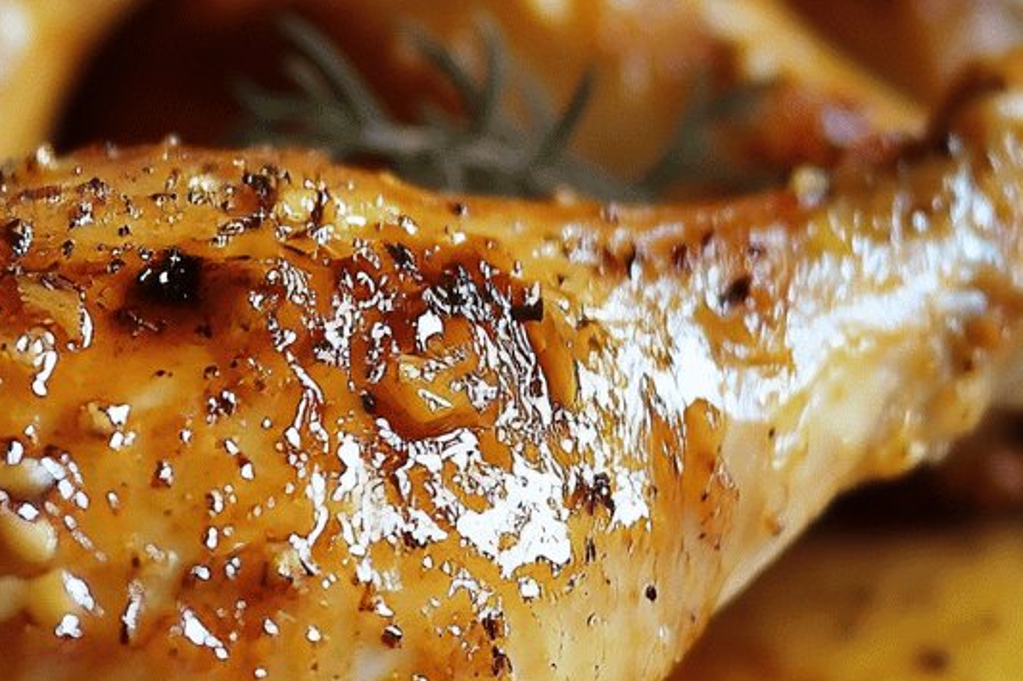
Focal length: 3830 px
Please tell me the depth of the green rosemary sprig located at column 473, row 129 as seen from the camera. Roughly is fine. Spell it out.
two hundred ninety-six millimetres
